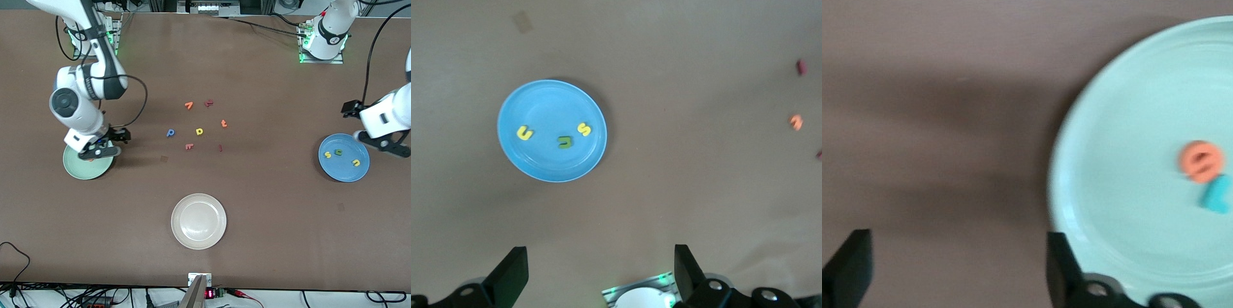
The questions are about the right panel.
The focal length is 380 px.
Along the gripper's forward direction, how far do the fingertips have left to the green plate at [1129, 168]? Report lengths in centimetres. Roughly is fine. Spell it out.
Eight centimetres

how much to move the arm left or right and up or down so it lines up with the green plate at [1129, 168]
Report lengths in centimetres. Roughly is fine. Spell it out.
Right: ten centimetres and up: one centimetre

